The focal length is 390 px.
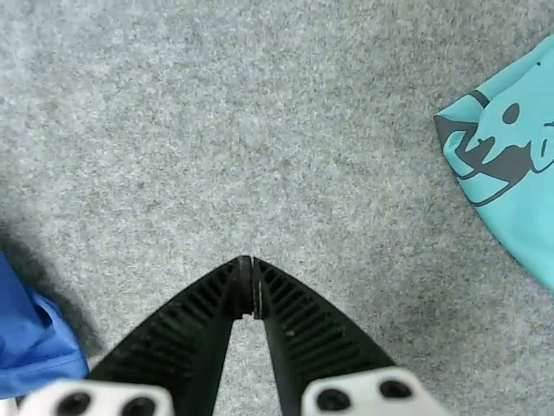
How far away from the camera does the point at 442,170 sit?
0.230 meters

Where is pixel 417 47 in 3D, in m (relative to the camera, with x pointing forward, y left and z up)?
(0.218, -0.083, 0.086)

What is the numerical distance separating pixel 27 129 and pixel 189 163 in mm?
94

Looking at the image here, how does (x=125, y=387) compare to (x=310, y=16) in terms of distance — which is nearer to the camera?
(x=125, y=387)

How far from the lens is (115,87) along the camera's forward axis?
22.1 cm

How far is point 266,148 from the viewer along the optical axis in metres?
0.229

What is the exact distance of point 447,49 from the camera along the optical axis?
0.715 feet

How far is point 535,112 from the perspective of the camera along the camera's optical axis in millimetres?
214

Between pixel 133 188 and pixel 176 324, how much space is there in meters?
0.154

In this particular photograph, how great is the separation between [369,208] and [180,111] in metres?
0.124

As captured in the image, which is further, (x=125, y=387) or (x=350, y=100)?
(x=350, y=100)

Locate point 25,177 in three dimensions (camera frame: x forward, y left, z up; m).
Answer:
(0.232, 0.141, 0.015)

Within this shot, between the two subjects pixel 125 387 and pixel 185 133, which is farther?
pixel 185 133

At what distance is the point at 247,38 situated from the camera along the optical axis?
0.712 ft

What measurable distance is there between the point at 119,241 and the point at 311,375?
18.8cm

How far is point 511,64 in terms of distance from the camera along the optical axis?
21.7cm

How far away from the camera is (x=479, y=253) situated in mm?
240

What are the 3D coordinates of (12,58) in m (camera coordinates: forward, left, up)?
(0.218, 0.140, 0.080)

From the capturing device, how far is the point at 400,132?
226 mm

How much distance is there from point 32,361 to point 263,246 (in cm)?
15.8

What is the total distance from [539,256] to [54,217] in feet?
0.932
